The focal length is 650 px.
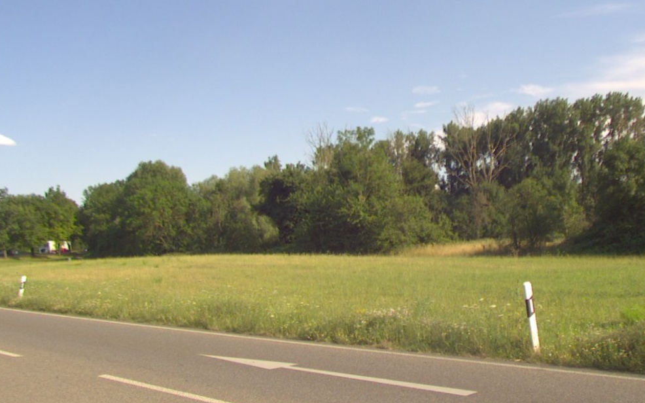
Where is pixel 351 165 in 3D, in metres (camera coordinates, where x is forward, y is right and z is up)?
(65.26, 2.95, 3.45)

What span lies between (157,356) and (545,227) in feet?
135

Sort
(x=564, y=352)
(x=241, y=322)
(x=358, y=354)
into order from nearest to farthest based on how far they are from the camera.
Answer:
(x=564, y=352) < (x=358, y=354) < (x=241, y=322)

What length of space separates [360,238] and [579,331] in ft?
185

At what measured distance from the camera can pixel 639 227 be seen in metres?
41.5

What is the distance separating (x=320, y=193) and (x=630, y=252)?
3777 centimetres

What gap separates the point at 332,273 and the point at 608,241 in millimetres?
24230

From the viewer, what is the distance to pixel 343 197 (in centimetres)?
6640

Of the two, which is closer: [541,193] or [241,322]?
[241,322]

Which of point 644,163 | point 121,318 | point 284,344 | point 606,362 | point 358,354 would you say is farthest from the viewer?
point 644,163

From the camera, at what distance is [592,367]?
7.86 meters

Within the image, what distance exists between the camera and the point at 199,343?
38.1 ft

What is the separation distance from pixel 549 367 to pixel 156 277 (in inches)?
980

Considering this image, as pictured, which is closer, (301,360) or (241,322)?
(301,360)

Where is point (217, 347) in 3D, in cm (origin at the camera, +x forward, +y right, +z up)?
(1095, -175, -239)

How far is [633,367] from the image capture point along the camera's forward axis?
7.59 m

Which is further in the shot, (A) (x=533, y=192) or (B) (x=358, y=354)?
(A) (x=533, y=192)

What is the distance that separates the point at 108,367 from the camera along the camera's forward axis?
9.13m

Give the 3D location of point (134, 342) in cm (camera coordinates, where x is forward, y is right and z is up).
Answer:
(1210, -346, -254)

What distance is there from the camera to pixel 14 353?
10.9m

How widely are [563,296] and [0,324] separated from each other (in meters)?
13.9

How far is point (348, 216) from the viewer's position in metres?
68.6

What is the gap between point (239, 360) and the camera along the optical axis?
30.6 feet
